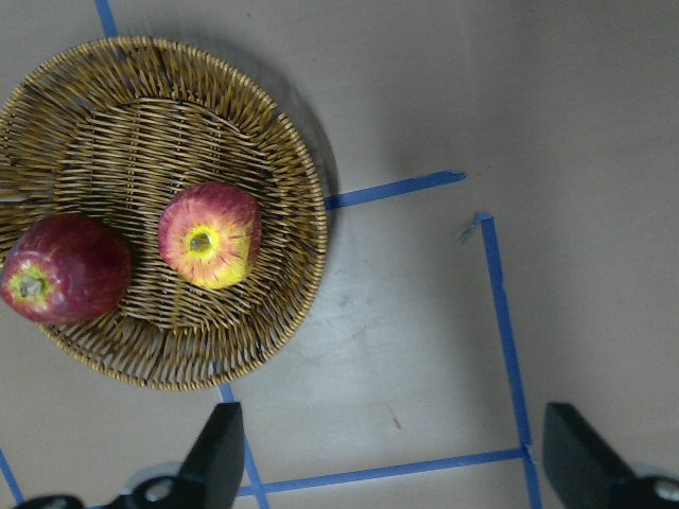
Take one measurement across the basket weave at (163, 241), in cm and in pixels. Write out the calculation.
Physical size: about 25.4 cm
Endpoints: (163, 39), (163, 388)
Size in the image = 388 - 39 = 349 px
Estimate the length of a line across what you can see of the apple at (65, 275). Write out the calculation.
Physical size: about 7.8 cm
Endpoints: (50, 324), (85, 216)
Size in the image = sqrt((85 - 50)^2 + (324 - 216)^2) = 114 px
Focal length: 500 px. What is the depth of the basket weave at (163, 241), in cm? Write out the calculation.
Depth = focal length * physical size / size in the image = 500 * 25.4 / 349 = 36.4 cm
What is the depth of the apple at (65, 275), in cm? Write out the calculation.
Depth = focal length * physical size / size in the image = 500 * 7.8 / 114 = 34.2 cm
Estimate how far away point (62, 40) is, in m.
0.36
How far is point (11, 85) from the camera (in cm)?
37.0
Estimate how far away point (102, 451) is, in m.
0.45
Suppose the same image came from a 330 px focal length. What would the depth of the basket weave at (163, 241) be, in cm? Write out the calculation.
Depth = focal length * physical size / size in the image = 330 * 25.4 / 349 = 24.0 cm
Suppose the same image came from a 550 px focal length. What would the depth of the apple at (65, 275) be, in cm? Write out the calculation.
Depth = focal length * physical size / size in the image = 550 * 7.8 / 114 = 37.6 cm
